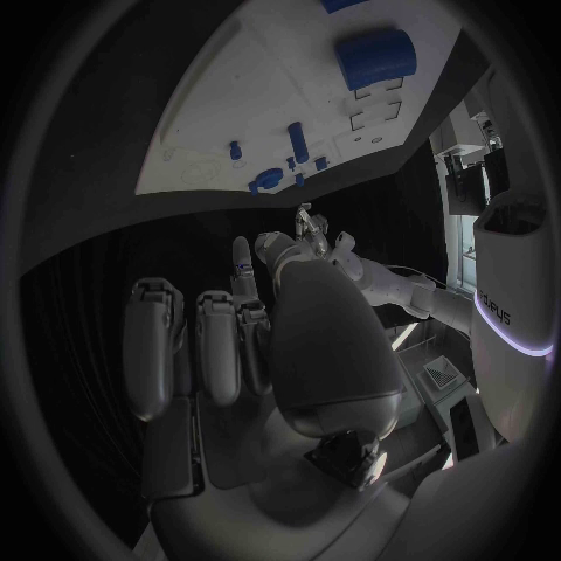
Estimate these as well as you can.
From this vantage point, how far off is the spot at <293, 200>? 26.5 inches.
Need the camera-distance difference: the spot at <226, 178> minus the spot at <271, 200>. -11.6 inches.
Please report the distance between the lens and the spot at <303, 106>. 4.7 inches.
